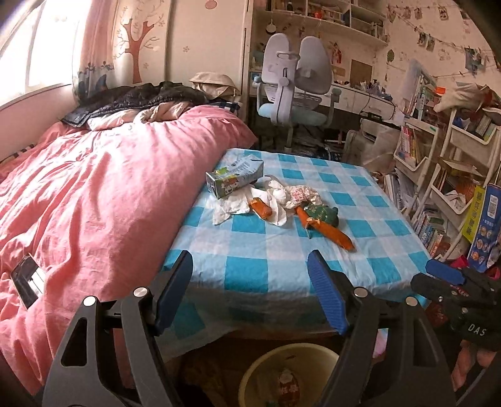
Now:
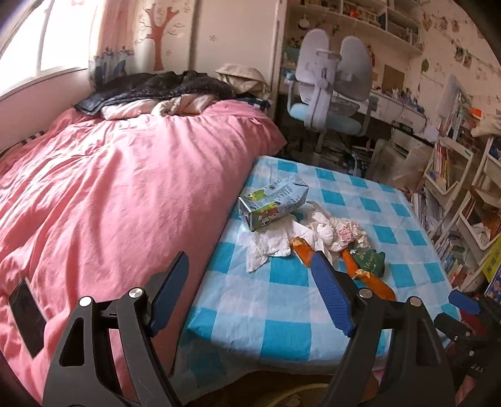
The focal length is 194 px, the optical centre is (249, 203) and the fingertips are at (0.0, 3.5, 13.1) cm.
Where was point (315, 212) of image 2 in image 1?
[271, 181]
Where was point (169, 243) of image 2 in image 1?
[151, 203]
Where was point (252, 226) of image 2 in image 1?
[217, 193]
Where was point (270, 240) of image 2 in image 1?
[233, 203]
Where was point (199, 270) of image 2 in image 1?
[175, 225]
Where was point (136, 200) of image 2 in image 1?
[125, 180]
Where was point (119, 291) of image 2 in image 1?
[111, 234]
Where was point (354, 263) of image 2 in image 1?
[307, 216]
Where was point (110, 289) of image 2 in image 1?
[105, 234]
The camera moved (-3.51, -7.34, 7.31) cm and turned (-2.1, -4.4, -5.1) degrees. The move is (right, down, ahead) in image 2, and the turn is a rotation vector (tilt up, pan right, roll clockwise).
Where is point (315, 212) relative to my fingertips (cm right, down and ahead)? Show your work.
Match in image 1: (271, 181)
Lens distortion: small
With the camera's turn undone = (271, 181) rotated by (2.1, 4.4, 5.1) degrees = (289, 176)
Shift in y = 176 - 212 = -36 px
Pixels from centre = 176 - 203 = -27 px
Depth = (focal length × move down - pixels from centre × move ahead) / shift = (194 × (-7.34) - (-27) × 7.31) / (-36) = (-1423.96 - (-197.37)) / (-36) = -1226.59 / (-36) = 34.1 cm
Right of the camera ≈ 12.2 cm
Down from the camera ≈ 1.6 cm
Offset = (right, down, depth) - fingertips = (12.2, 1.6, 34.1) - (0.0, 3.5, 13.1) = (12.2, -1.9, 21.0) cm
Between the fingers? no
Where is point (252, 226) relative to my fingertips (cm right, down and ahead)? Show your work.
Match in image 1: (217, 193)
Lens distortion: small
With the camera's turn undone = (217, 193) rotated by (2.1, 4.4, 5.1) degrees = (233, 184)
Shift in y = 184 - 226 = -42 px
Pixels from centre = 184 - 203 = -19 px
Depth = (focal length × move down - pixels from centre × move ahead) / shift = (194 × (-7.34) - (-19) × 7.31) / (-42) = (-1423.96 - (-138.89)) / (-42) = -1285.07 / (-42) = 30.6 cm
Right of the camera ≈ 0.6 cm
Down from the camera ≈ 3.5 cm
Offset = (right, down, depth) - fingertips = (0.6, 3.5, 30.6) - (0.0, 3.5, 13.1) = (0.6, 0.0, 17.5) cm
Between the fingers? no
